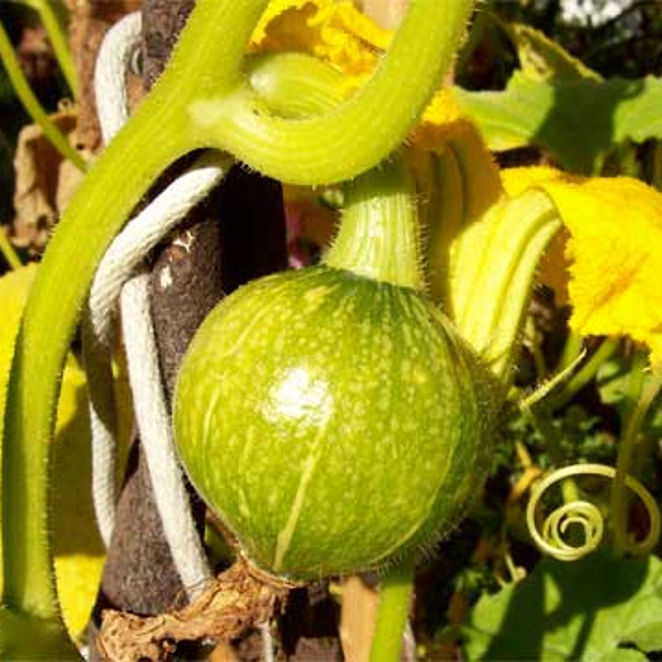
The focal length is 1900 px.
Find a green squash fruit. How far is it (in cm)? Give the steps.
Location: (333, 422)
Endpoints: (189, 348), (474, 496)
Apparent size = √((474 − 189)² + (496 − 348)²) = 321 px
True size ≈ 7.9 cm
Distance = focal length × true size ÷ apparent size = 1900 × 7.9 ÷ 321 = 46.8 cm
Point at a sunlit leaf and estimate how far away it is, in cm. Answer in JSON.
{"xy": [579, 115], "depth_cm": 85.1}
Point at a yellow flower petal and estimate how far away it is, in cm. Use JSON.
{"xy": [648, 270], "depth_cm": 52.4}
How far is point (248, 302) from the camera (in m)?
0.47
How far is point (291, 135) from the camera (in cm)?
46.3
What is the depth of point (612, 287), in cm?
52.3
